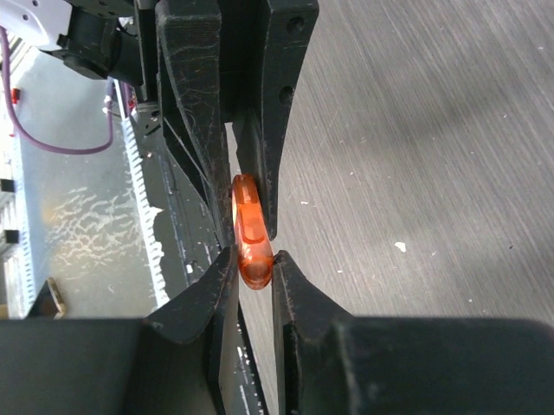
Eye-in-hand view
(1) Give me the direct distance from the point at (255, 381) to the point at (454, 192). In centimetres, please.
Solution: ~28.0 cm
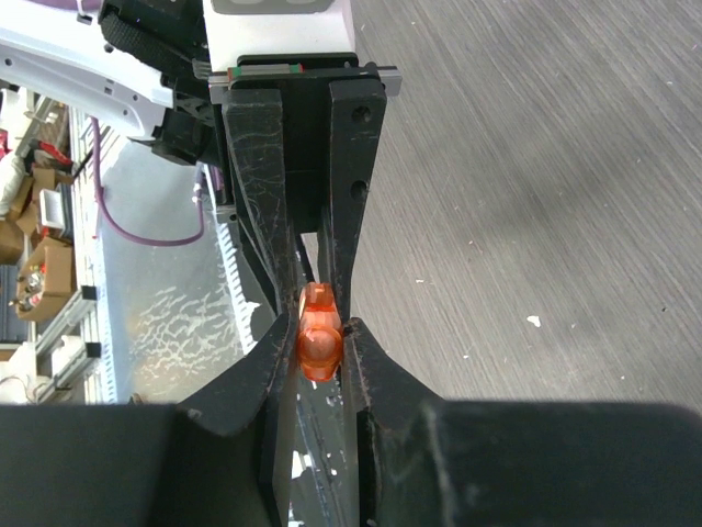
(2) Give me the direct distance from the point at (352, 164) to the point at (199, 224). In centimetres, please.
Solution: ~52.3 cm
